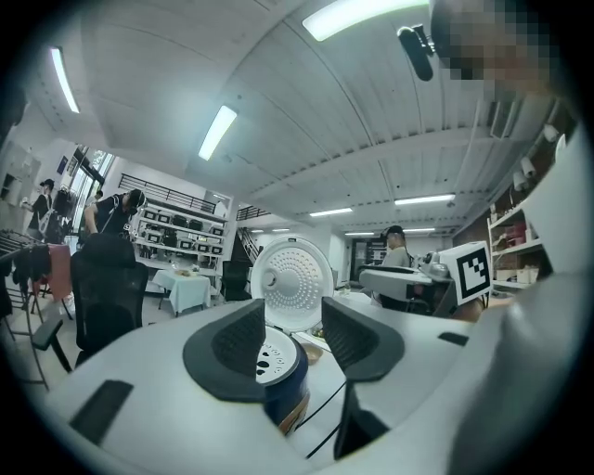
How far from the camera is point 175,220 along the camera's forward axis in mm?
2266

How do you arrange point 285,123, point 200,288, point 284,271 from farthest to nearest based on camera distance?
point 200,288 > point 285,123 > point 284,271

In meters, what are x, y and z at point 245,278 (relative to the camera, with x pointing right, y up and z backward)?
(-0.964, -0.927, -2.538)

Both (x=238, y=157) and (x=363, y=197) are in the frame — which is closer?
(x=238, y=157)

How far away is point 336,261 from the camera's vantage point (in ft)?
18.105

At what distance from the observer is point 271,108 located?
1360 millimetres

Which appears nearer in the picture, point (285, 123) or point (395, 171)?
point (285, 123)

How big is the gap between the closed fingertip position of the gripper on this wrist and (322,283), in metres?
0.262

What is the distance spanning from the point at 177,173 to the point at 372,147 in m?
3.964

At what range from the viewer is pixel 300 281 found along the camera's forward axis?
37.9 cm

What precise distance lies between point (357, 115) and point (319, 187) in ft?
6.249

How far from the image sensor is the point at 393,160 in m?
1.897

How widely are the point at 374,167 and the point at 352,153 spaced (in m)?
0.565

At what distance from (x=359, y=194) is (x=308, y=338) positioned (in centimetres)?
326.6

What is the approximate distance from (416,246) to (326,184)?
16.560ft

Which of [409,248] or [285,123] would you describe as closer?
[285,123]

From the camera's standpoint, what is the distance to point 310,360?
1.431 ft

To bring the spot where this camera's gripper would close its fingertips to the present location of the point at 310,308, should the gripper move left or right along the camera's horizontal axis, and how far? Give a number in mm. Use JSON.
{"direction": "right", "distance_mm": 33}

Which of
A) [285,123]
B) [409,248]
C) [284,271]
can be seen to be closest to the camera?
[284,271]

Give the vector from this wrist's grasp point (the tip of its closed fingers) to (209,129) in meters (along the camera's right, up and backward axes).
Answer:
(-1.032, 1.267, -1.178)

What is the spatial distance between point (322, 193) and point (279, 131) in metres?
1.967

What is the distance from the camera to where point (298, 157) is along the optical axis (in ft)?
7.426

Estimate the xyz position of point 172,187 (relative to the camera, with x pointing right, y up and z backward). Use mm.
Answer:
(-6561, 2303, -5841)

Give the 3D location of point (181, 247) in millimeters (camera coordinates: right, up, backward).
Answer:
(-2293, -329, -2350)

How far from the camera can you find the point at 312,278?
366 millimetres

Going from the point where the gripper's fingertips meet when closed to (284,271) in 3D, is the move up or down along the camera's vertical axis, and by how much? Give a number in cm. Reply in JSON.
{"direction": "down", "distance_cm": 6.7}

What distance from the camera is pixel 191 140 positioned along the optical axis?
1.780m
